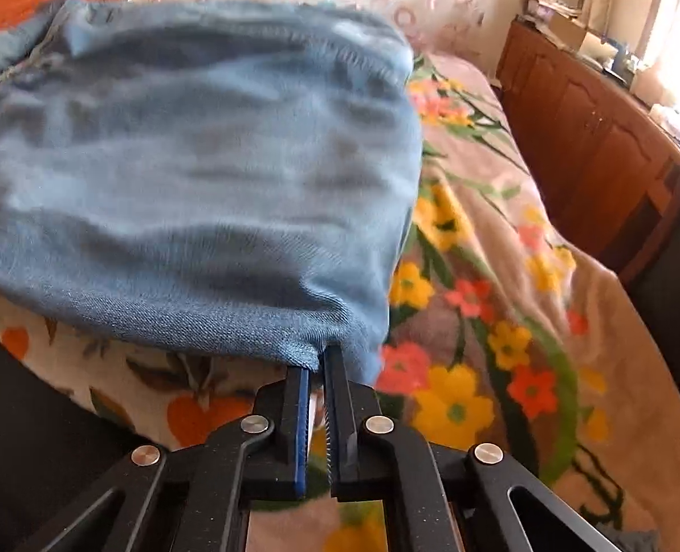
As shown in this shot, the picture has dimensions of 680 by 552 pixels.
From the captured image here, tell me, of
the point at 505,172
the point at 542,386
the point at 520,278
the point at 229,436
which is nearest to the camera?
the point at 229,436

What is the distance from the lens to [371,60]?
211mm

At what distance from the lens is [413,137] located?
188mm

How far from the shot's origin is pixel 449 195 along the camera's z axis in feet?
1.852

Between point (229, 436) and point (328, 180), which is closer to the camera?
point (229, 436)

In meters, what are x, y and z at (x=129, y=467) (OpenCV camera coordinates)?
(-0.043, 0.041, 0.057)

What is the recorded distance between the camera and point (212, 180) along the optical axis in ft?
0.473

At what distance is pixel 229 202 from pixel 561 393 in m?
0.420

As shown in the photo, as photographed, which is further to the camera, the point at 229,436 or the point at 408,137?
the point at 408,137

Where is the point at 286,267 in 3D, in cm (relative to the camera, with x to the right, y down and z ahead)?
(-1.7, -0.3, 11.7)

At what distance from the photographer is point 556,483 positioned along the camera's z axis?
28.9 centimetres

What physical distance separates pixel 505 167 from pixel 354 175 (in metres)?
0.671

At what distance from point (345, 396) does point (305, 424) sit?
0.014m

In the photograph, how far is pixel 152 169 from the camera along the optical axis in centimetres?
14.6

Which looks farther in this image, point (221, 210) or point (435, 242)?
point (435, 242)

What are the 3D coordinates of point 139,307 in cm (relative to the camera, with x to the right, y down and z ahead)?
(-6.5, 1.1, 10.3)

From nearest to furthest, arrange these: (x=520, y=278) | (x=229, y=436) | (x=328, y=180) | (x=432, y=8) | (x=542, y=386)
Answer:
(x=229, y=436)
(x=328, y=180)
(x=542, y=386)
(x=520, y=278)
(x=432, y=8)

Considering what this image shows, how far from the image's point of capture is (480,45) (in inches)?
65.96

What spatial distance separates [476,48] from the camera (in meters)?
1.695

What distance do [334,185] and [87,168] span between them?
0.127 meters

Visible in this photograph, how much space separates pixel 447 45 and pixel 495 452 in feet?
7.324

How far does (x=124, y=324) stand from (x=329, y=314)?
2.67 inches

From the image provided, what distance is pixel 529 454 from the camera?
31.1 centimetres
